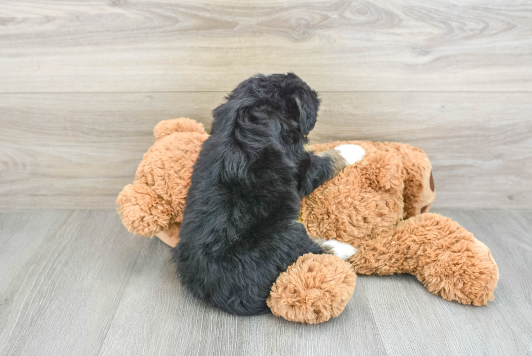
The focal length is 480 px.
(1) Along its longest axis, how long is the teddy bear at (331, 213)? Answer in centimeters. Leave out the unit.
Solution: 50.7
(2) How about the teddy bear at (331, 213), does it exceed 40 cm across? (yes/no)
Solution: no
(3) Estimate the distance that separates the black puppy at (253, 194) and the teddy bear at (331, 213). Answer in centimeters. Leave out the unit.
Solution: 12.9
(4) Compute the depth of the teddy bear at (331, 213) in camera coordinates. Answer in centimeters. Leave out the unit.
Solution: 65.6
